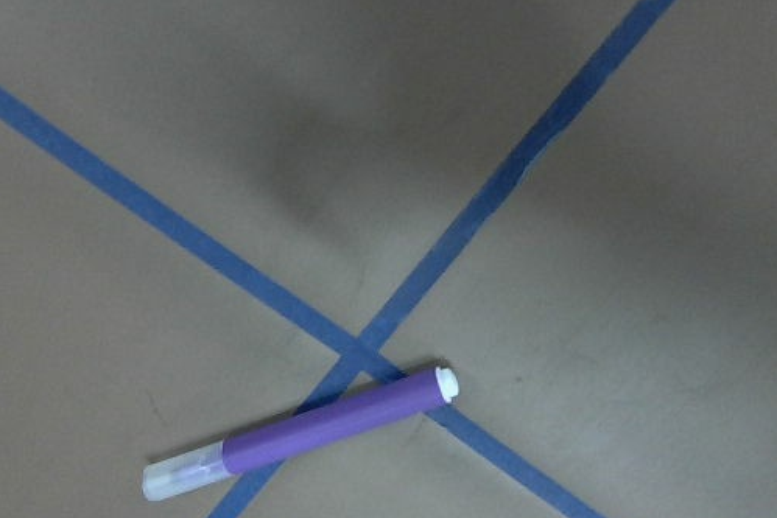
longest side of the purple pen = 0.14 m
